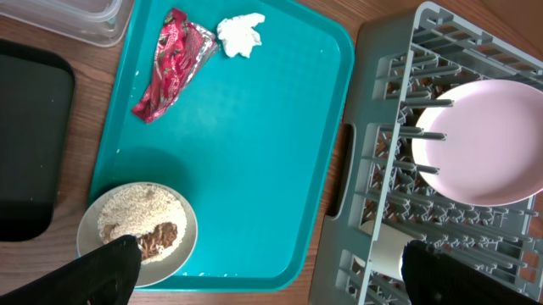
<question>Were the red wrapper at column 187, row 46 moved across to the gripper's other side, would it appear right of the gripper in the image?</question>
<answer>yes</answer>
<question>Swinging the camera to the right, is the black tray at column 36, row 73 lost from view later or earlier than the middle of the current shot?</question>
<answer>earlier</answer>
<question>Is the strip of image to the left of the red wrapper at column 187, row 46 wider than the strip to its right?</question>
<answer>no</answer>
